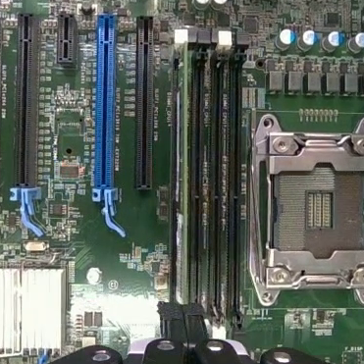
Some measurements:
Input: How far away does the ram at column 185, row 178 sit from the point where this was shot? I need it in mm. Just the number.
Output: 190
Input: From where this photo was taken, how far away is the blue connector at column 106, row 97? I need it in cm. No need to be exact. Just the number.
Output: 20
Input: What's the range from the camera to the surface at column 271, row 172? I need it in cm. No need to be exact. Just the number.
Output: 21
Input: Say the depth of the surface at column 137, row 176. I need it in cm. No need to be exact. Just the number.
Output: 20
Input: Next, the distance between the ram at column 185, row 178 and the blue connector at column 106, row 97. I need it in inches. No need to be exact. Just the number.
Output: 2
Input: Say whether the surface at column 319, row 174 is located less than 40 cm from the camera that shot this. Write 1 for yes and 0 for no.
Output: 1
